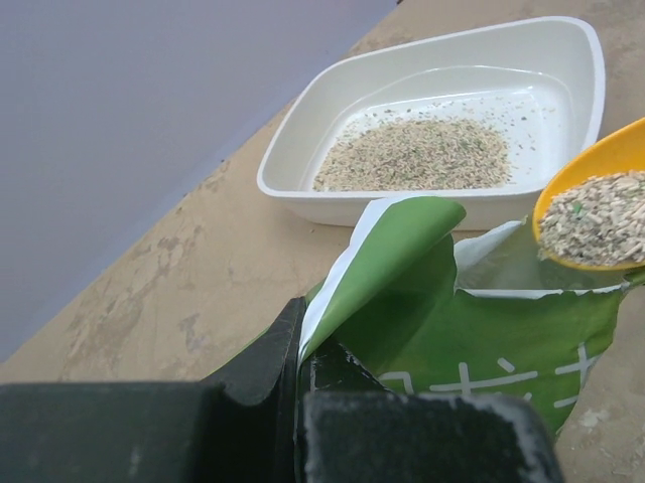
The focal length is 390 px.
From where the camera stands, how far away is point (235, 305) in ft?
1.56

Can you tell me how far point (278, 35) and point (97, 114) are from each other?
13.32 inches

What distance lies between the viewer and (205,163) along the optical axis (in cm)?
71.0

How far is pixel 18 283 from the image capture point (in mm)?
605

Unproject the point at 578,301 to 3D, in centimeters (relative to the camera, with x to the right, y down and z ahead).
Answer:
(9.7, 2.2, 15.1)

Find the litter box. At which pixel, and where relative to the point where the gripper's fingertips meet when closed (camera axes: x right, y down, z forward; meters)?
[313, 201], offset (-0.008, -0.071, 0.275)

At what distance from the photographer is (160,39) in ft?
1.96

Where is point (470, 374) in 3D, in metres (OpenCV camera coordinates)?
(0.058, 0.053, 0.160)

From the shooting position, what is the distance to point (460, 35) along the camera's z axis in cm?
48.8

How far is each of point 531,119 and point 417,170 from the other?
146 mm

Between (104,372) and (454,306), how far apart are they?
50.3 centimetres

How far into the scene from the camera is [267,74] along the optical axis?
723 millimetres

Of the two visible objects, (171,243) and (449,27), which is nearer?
(171,243)

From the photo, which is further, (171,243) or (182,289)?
(171,243)

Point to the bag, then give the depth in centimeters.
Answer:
[484,343], 15.6 centimeters

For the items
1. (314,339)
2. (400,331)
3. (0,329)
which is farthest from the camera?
(0,329)

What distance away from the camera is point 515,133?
457 millimetres

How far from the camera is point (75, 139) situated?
57.8 cm

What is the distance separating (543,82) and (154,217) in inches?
24.37
